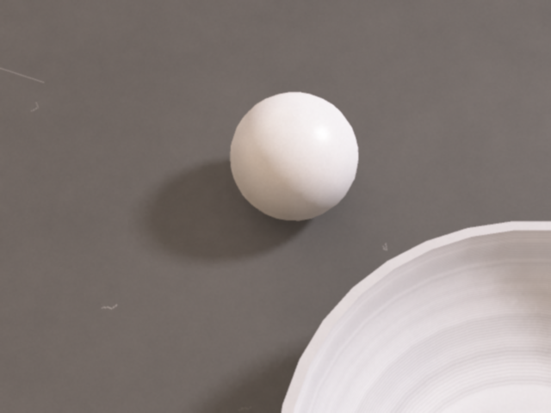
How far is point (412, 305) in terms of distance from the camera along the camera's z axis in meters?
0.269

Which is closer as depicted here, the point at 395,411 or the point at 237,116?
the point at 395,411

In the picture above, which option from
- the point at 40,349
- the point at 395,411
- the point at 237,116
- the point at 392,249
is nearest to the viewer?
the point at 395,411

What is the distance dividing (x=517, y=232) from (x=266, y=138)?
81 millimetres

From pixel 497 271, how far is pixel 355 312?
4.9 cm

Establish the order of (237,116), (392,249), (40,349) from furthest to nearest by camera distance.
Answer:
(237,116), (392,249), (40,349)

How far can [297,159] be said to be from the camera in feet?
0.932

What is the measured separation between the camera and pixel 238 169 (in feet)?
0.970

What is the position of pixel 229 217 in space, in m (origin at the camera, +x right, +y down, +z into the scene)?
(-0.016, 0.004, 0.317)

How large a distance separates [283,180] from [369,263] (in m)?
0.044

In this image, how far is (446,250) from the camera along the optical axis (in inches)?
10.35

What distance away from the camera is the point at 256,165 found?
0.288 metres

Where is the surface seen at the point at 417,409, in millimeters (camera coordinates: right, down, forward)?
(42, 59, 269)

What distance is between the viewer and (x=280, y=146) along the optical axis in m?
0.285

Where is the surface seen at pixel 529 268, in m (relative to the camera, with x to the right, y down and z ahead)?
(0.075, 0.018, 0.273)

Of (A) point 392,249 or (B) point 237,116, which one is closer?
(A) point 392,249

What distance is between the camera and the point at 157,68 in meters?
0.357

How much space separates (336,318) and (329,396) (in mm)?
23

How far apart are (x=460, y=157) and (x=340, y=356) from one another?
0.360ft

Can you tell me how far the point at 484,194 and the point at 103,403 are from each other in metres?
0.148

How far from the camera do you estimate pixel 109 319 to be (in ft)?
0.961

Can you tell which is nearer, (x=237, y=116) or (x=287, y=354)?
(x=287, y=354)

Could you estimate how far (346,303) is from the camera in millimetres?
249
